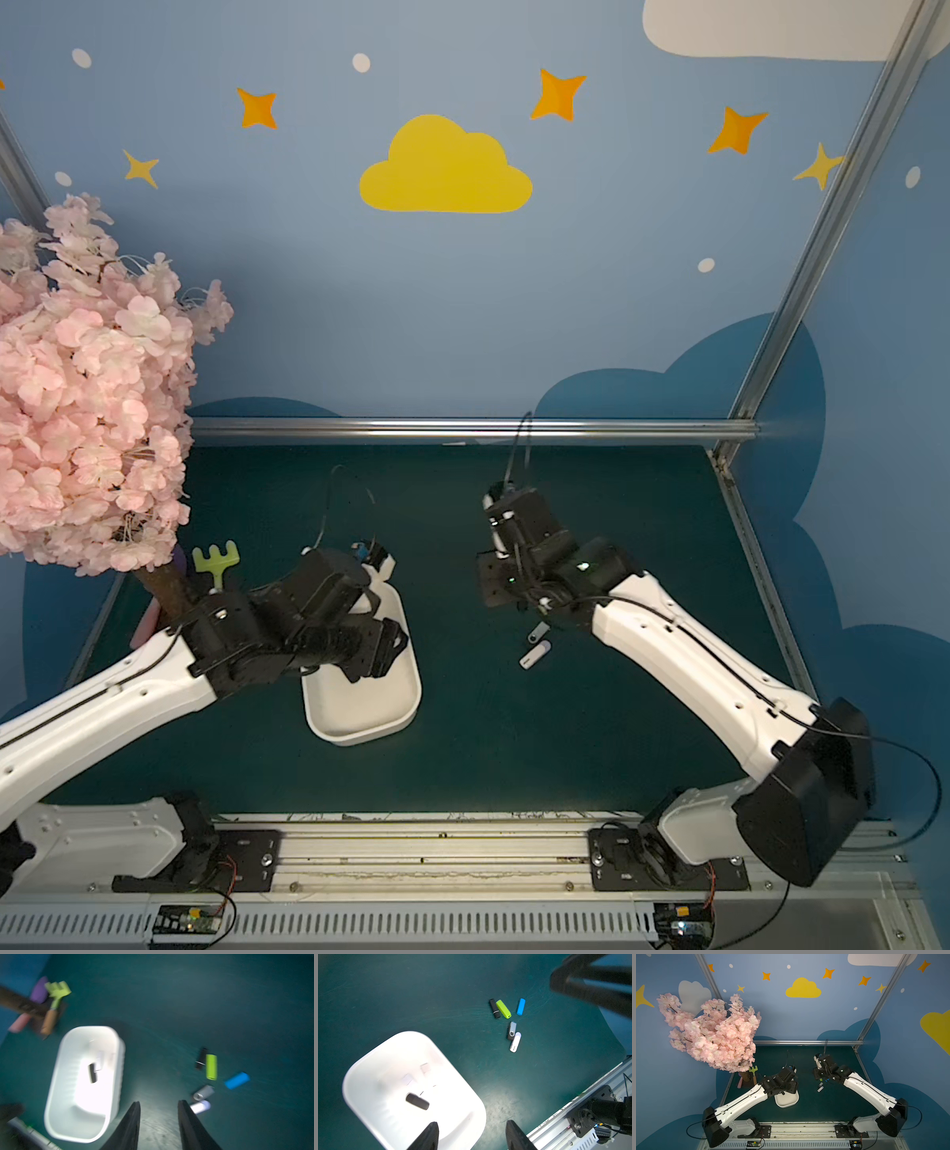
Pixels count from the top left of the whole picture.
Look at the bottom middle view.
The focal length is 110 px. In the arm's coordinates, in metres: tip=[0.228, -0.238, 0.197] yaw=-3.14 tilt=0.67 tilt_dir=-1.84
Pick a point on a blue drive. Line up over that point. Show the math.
Blue drive: at (520, 1006)
Where the gripper would land: (458, 1091)
Error right in the picture ≈ 0.189 m
Error up in the picture ≈ 0.238 m
Picture right, in the arm's axes = (cos(yaw), sin(yaw)) = (cos(-3.14), sin(-3.14)) = (-1.000, -0.002)
Picture up, in the arm's axes = (-sin(yaw), cos(yaw)) = (0.002, -1.000)
Move = error right × picture right + error up × picture up = 0.189 × (-1.000, -0.002) + 0.238 × (0.002, -1.000) = (-0.189, -0.238) m
New position = tip + move = (0.228, -0.238) + (-0.189, -0.238) = (0.039, -0.476) m
Distance to move = √((-0.189)² + (-0.238)²) = 0.304 m
Lined up before the move (within 0.02 m)? 0.304 ≥ 0.02, so no
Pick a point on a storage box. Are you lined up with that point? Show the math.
Storage box: at (377, 1072)
Where the gripper would land: (458, 1091)
Error right in the picture ≈ -0.170 m
Error up in the picture ≈ 0.042 m
Picture right, in the arm's axes = (cos(yaw), sin(yaw)) = (cos(-3.14), sin(-3.14)) = (-1.000, -0.002)
Picture up, in the arm's axes = (-sin(yaw), cos(yaw)) = (0.002, -1.000)
Move = error right × picture right + error up × picture up = -0.170 × (-1.000, -0.002) + 0.042 × (0.002, -1.000) = (0.170, -0.042) m
New position = tip + move = (0.228, -0.238) + (0.170, -0.042) = (0.398, -0.280) m
Distance to move = √(0.170² + (-0.042)²) = 0.175 m
Lined up (within 0.02 m)? 0.175 ≥ 0.02, so no
